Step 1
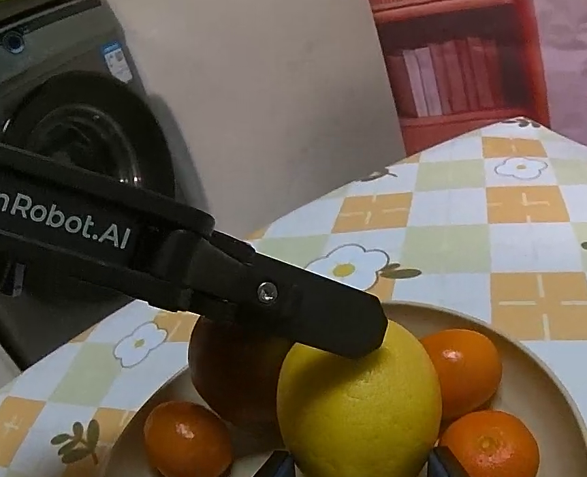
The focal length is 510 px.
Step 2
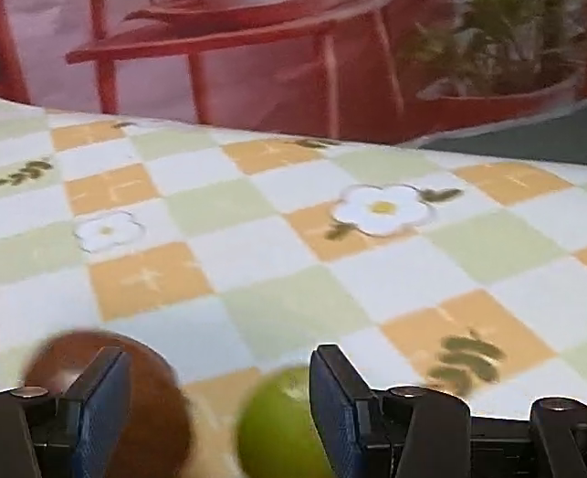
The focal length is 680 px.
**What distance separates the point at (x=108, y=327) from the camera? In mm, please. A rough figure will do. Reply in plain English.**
Depth: 305 millimetres.

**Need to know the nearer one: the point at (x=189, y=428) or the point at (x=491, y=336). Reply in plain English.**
The closer one is the point at (x=189, y=428).

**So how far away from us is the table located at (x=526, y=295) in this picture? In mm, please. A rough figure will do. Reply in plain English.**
Close to 299 millimetres.

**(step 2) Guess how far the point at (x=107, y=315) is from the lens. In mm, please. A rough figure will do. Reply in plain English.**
Approximately 313 millimetres.

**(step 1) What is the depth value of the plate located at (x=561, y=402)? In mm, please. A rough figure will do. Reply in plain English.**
Depth: 153 millimetres.

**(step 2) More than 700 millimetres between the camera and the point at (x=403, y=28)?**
yes

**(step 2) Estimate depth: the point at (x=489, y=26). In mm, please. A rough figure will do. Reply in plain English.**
1009 millimetres, roughly.

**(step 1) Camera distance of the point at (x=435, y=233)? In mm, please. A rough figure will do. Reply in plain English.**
320 millimetres from the camera.

